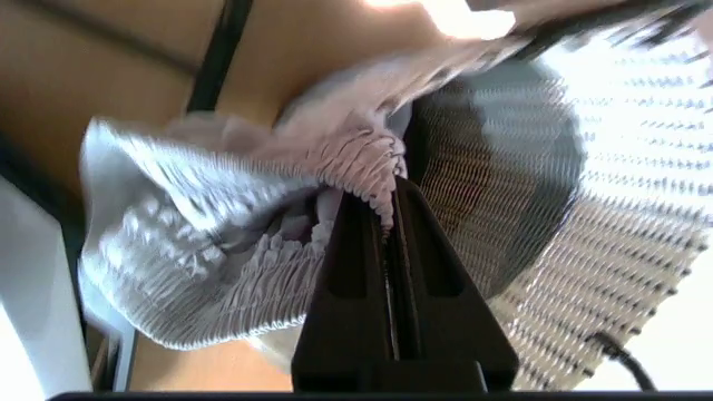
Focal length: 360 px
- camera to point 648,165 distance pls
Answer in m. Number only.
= 0.472
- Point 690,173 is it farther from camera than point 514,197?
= no
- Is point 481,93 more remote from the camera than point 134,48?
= yes
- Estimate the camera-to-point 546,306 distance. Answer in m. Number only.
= 0.457
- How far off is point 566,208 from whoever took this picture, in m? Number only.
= 0.545
